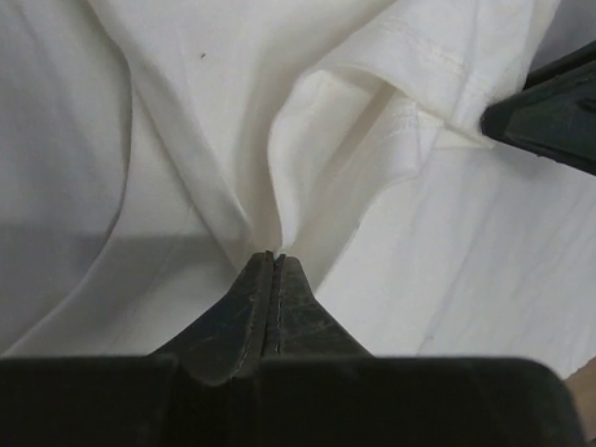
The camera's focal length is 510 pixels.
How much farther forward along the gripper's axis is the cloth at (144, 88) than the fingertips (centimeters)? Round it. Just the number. 2
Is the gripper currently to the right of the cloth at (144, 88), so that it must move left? Yes
